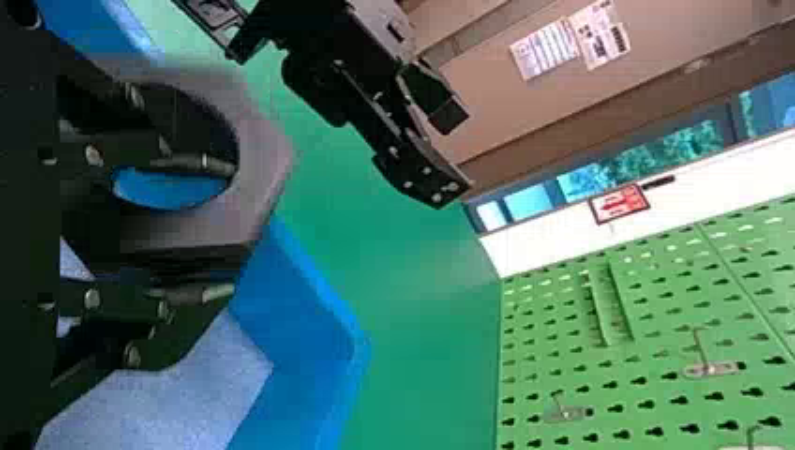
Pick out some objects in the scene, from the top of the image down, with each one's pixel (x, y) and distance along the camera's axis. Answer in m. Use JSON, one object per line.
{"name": "red sign", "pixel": [625, 201], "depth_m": 1.358}
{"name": "green pegboard", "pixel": [597, 347], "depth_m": 0.834}
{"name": "metal pegboard hook", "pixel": [705, 368], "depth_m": 0.687}
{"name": "metal pegboard hook", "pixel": [561, 413], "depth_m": 0.757}

